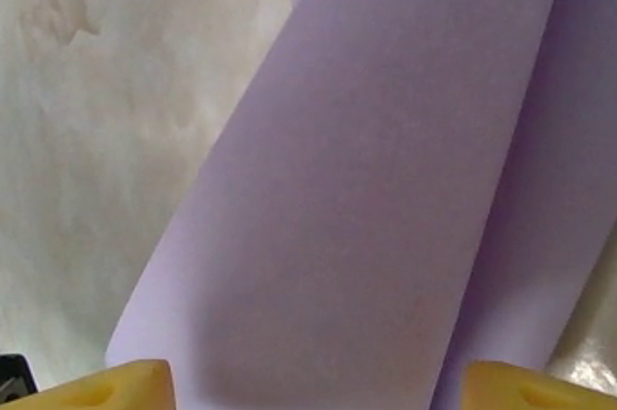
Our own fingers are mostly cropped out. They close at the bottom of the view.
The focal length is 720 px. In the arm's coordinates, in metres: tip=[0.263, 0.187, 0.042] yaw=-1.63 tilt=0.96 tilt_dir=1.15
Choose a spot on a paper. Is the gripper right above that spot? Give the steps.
Paper: pixel (300, 292)
Going straight down, the gripper lands at: (319, 397)
Error right in the picture ≈ 0.000 m
Error up in the picture ≈ 0.015 m
Picture right, in the arm's axes = (cos(yaw), sin(yaw)) = (cos(-1.63), sin(-1.63)) = (-0.059, -0.998)
Picture up, in the arm's axes = (-sin(yaw), cos(yaw)) = (0.998, -0.059)
Move = error right × picture right + error up × picture up = 0.000 × (-0.059, -0.998) + 0.015 × (0.998, -0.059) = (0.015, -0.001) m
Goal = tip + move = (0.263, 0.187) + (0.015, -0.001) = (0.278, 0.186) m
Distance to move = √(0.015² + (-0.001)²) = 0.015 m
Lined up (within 0.02 m)? 0.015 < 0.02, so yes
